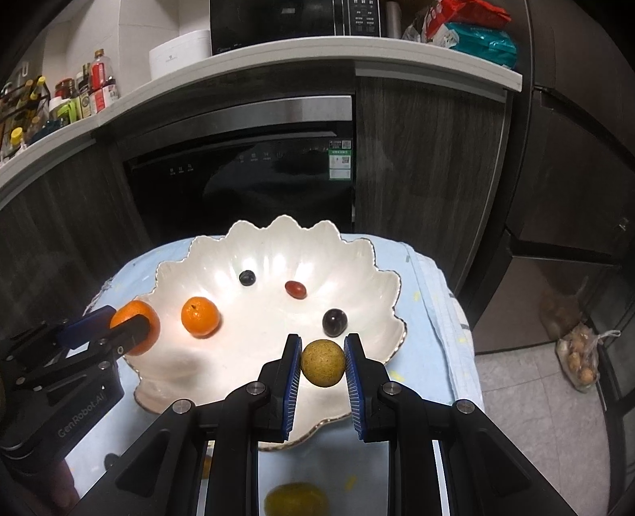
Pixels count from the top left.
**Question:** Is the camera more than 10 cm away from the spot at (288, 274)?
(a) No
(b) Yes
**Answer:** b

**Question:** Of the two, the spot at (117, 213) and the spot at (406, 76), which is closest to the camera?
(a) the spot at (406, 76)
(b) the spot at (117, 213)
**Answer:** a

**Question:** how far away is the spot at (317, 236) from the camera in this shot
(a) 16 cm
(b) 32 cm
(c) 9 cm
**Answer:** b

**Question:** Of the spot at (404, 403) and the spot at (237, 360), which one is farther from the camera?
(a) the spot at (404, 403)
(b) the spot at (237, 360)
**Answer:** b

**Question:** What is the depth value of the spot at (271, 167)?
(a) 89 cm
(b) 26 cm
(c) 48 cm
(d) 14 cm
**Answer:** c

**Question:** Distance between the spot at (271, 167) and the spot at (288, 274) please
(a) 27 cm
(b) 52 cm
(c) 7 cm
(d) 14 cm
**Answer:** a

